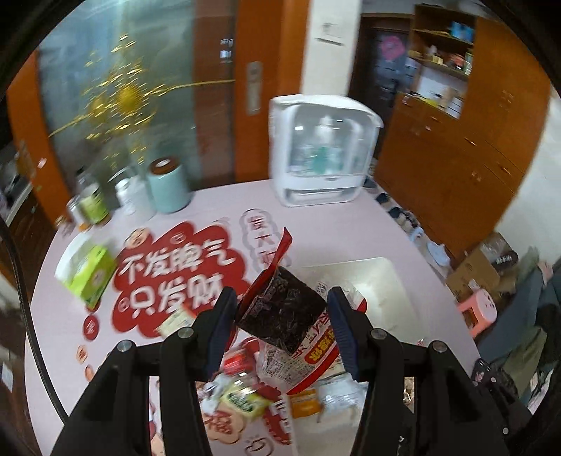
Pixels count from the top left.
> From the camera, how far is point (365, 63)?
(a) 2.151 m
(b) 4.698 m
(a) 2.151 m
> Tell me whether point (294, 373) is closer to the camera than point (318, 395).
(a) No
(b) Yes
(b) Yes
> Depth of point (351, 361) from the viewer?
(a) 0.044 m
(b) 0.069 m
(b) 0.069 m
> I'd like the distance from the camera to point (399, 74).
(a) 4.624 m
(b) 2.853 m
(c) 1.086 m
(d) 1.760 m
(d) 1.760 m
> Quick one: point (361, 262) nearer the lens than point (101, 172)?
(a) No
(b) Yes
(b) Yes
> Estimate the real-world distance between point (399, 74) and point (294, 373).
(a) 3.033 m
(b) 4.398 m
(a) 3.033 m
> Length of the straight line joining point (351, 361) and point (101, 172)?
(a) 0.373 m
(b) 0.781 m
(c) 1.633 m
(b) 0.781 m
